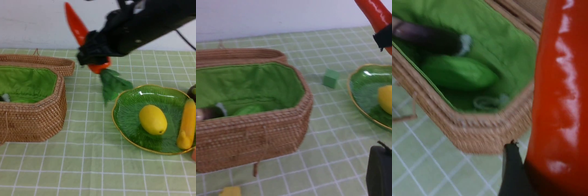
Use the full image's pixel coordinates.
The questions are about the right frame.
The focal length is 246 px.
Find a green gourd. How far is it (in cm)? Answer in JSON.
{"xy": [458, 73], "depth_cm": 39.4}
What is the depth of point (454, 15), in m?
0.427
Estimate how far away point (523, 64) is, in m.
0.361
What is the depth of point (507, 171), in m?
0.089
